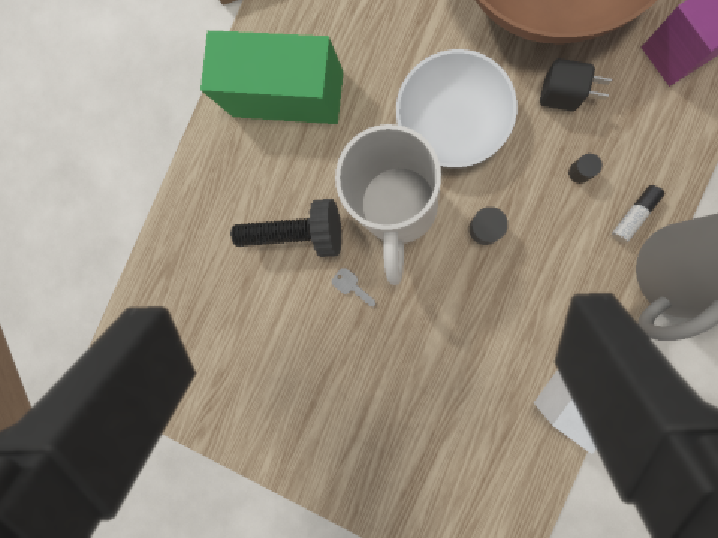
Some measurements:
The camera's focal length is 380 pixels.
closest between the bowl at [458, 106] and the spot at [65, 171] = The bowl at [458, 106].
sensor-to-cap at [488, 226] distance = 0.30 metres.
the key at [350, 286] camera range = 0.34 metres.
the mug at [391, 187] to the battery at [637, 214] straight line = 0.21 metres.
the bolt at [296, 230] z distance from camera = 0.32 metres.
